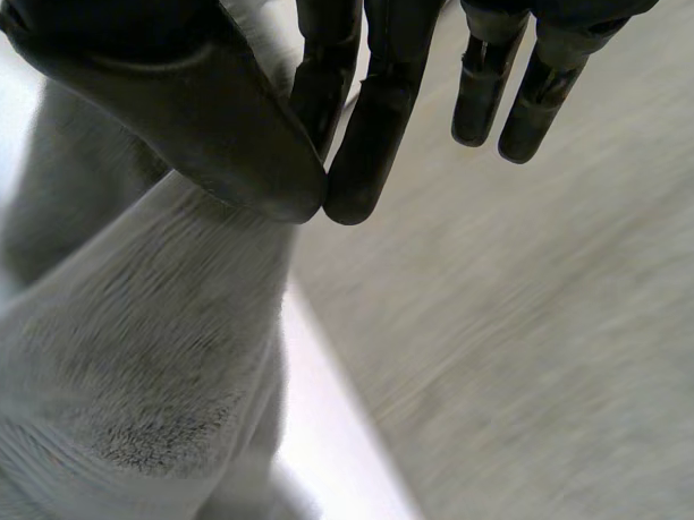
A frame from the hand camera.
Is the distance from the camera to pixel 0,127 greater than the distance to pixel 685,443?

yes

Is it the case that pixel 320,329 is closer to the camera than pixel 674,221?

no

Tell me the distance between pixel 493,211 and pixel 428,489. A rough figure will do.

42 cm

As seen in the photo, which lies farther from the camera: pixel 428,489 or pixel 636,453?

pixel 428,489

